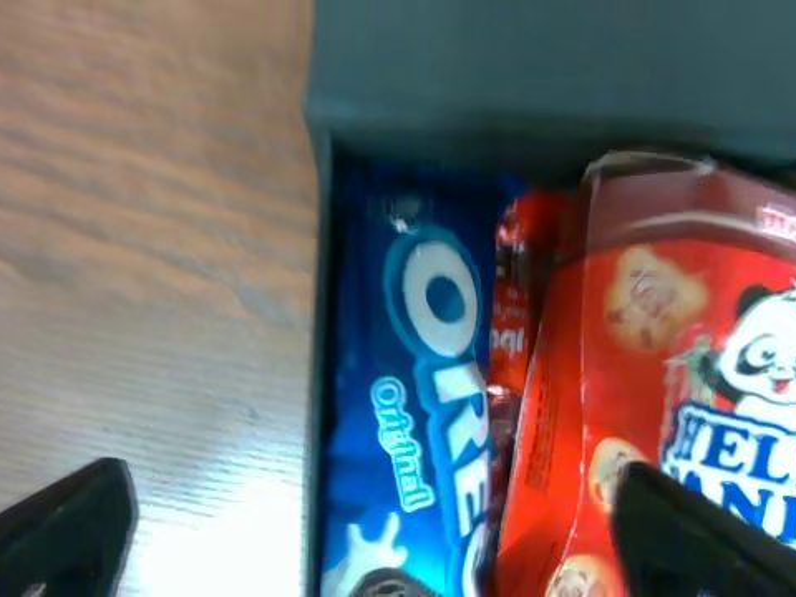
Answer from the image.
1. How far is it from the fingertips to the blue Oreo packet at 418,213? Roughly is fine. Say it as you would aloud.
ninety-one millimetres
